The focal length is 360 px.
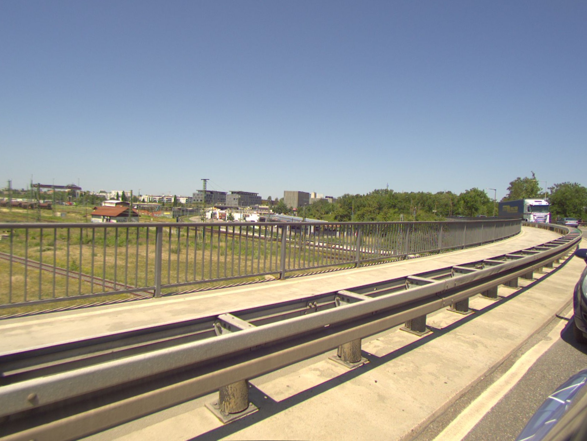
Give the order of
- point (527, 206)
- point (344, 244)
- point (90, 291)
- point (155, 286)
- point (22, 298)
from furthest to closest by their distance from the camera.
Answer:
point (527, 206)
point (155, 286)
point (90, 291)
point (22, 298)
point (344, 244)

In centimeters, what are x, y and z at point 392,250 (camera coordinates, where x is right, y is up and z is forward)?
(245, -71, 935)

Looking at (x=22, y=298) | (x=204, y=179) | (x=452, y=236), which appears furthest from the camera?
(x=204, y=179)

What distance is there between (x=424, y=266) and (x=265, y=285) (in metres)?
35.1

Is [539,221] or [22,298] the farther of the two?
[539,221]

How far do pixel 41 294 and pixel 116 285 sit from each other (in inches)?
333

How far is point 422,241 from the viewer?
10596mm

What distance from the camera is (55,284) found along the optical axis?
37055mm

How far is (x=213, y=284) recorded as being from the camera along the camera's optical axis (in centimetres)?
4130

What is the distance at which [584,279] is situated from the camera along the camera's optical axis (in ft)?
14.8

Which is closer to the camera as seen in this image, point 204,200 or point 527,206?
point 527,206

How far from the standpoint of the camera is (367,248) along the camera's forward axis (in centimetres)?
858

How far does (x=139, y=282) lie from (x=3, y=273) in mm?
16773

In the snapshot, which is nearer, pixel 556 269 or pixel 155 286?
pixel 556 269

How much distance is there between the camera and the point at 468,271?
5283mm

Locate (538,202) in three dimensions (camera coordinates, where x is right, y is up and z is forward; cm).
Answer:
(3564, 258, 5586)

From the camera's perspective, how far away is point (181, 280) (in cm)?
4267

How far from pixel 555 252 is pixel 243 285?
3551 cm

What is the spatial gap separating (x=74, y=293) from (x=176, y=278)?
1176cm

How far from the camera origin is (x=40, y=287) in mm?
35620

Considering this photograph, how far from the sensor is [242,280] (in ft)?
149

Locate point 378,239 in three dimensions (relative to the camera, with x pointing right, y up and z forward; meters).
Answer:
(1.96, -0.42, 8.67)

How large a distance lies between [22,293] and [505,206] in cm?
7420
